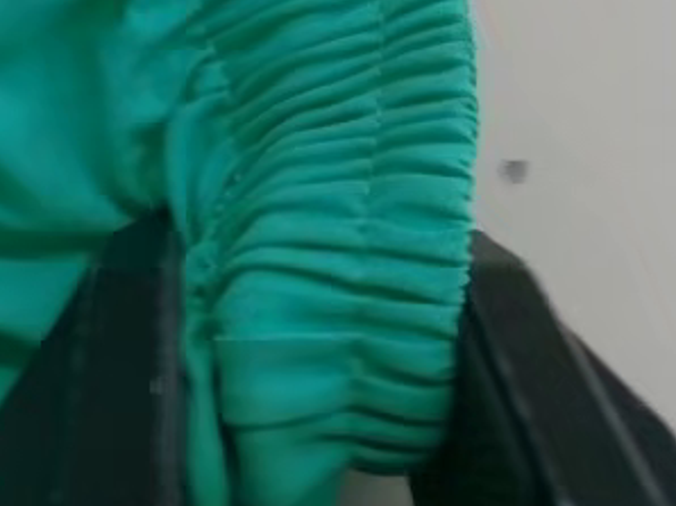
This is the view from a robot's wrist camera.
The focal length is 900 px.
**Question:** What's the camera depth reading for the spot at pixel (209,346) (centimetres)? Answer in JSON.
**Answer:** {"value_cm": 7.3}

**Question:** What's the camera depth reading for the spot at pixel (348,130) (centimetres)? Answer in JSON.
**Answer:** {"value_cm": 7.7}

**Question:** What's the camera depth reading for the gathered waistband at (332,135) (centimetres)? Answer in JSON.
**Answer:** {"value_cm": 7.7}

